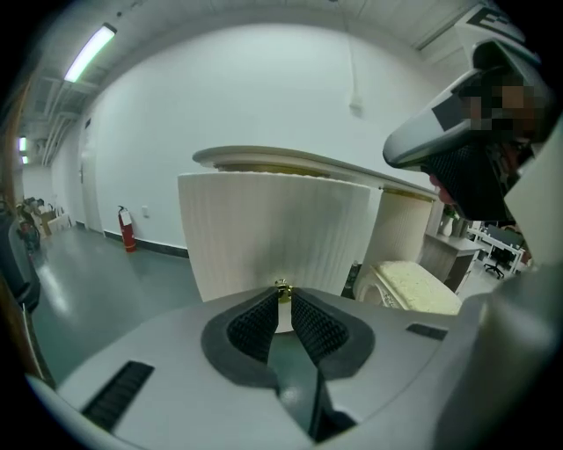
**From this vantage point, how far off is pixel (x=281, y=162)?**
27.1 cm

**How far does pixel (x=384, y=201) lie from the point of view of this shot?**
58.6 cm

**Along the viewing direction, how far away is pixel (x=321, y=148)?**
78.1 cm

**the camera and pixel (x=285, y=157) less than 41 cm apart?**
yes

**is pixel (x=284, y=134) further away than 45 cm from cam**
yes

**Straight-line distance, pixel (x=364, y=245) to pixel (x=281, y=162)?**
100.4 cm

